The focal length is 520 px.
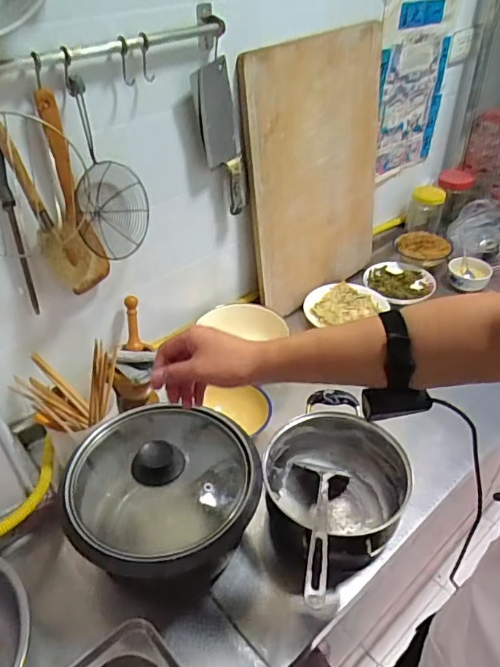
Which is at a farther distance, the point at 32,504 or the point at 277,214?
the point at 277,214

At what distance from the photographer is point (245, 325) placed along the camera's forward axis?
113.2cm

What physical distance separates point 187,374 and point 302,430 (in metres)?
0.367

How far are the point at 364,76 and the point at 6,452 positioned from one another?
97.5cm

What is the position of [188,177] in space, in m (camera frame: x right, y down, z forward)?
(-0.107, -0.269, 0.900)

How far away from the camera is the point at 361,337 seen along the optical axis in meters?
0.524

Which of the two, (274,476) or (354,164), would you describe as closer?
(274,476)

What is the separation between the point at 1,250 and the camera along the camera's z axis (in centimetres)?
74.7

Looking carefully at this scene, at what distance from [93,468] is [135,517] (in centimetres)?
10.0

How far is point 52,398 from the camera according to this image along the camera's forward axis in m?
0.858

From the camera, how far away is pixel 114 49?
28.48 inches

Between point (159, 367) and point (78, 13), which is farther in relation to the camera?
point (78, 13)

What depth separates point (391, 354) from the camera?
0.507 m

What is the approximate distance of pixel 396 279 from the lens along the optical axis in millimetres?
1298

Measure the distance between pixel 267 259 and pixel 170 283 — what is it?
0.715 ft

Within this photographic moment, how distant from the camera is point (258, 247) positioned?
1.090 meters

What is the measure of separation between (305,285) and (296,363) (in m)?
0.685

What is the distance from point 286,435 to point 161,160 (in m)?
0.495

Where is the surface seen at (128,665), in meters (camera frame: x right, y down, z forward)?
(-0.172, 0.471, 0.740)

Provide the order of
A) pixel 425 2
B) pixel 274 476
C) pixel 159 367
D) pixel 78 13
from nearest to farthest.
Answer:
pixel 159 367, pixel 78 13, pixel 274 476, pixel 425 2

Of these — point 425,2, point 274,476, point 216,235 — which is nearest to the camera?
point 274,476

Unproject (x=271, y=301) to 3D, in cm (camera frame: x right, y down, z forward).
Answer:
(4.9, -7.2, 118.8)

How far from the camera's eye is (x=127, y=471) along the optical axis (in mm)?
833
